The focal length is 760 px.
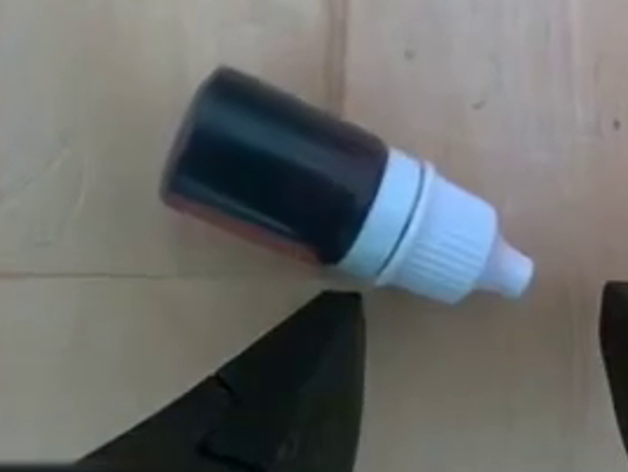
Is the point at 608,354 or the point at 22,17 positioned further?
the point at 608,354

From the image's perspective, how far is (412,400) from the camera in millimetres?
89

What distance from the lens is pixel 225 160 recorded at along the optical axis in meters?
0.071

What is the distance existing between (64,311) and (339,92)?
0.037m

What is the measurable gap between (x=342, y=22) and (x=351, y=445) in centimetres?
5.0

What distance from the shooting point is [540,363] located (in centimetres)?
9.0

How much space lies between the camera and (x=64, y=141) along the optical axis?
0.258 feet

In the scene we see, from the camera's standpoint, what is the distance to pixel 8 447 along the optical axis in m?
0.085

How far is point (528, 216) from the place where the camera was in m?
0.086

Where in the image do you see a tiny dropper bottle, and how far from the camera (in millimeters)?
[328,202], 73 millimeters

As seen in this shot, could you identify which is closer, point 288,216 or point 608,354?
point 288,216

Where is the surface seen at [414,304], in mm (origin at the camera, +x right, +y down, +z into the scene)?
(12, 8, 88)

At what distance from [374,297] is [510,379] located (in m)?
0.019

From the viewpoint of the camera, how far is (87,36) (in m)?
0.078

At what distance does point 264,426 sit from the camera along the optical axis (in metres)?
0.066

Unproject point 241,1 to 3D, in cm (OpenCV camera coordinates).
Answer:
(-0.7, -2.5, 7.9)

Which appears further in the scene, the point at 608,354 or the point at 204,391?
the point at 608,354

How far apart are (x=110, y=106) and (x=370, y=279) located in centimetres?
3.2
